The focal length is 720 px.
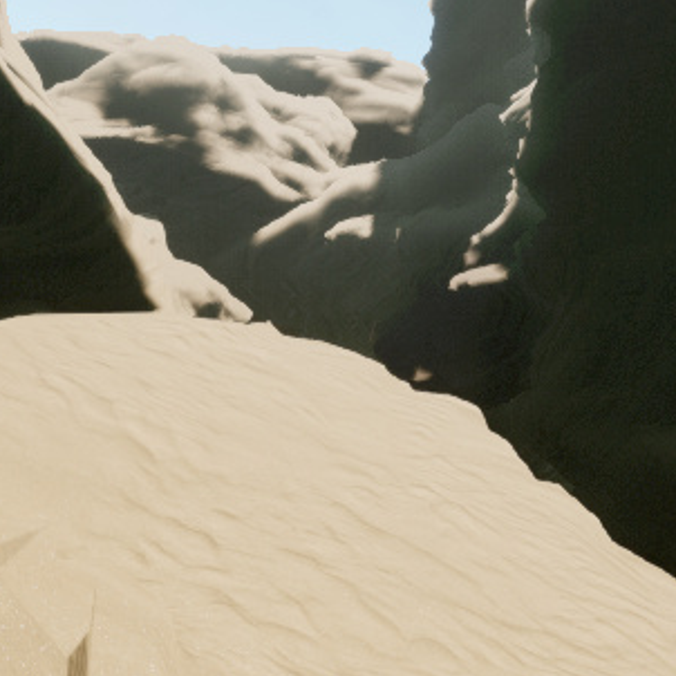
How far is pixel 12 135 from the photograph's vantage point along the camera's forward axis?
53.1 ft

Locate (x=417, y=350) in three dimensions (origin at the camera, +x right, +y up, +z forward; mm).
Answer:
(4605, -329, 46169)

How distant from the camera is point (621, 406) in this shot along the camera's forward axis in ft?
87.3

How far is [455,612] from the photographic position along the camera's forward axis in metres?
7.32

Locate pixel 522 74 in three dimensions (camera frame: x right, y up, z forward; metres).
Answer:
(16.01, 23.24, 62.19)

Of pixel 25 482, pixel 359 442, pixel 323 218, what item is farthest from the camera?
pixel 323 218

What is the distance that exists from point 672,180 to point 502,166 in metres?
28.6

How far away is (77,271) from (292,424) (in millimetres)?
13629

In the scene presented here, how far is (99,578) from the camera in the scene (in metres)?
4.42

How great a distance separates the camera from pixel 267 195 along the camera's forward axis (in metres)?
74.7

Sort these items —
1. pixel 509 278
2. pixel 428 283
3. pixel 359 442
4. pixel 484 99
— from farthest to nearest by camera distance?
pixel 484 99 > pixel 428 283 > pixel 509 278 > pixel 359 442

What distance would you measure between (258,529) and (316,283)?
56.7 m

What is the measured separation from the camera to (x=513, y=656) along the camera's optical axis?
7.21 metres

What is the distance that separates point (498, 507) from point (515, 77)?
6315 centimetres

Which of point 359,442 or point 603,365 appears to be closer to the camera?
point 359,442

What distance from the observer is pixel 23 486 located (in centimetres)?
624

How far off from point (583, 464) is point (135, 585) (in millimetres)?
23221

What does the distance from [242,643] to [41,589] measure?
2.27 metres

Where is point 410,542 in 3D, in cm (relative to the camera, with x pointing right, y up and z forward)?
(67, -200, 812)

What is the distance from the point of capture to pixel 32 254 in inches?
781

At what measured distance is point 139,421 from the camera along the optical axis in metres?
7.94

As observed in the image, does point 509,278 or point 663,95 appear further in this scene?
point 509,278

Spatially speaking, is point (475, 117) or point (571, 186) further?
point (475, 117)
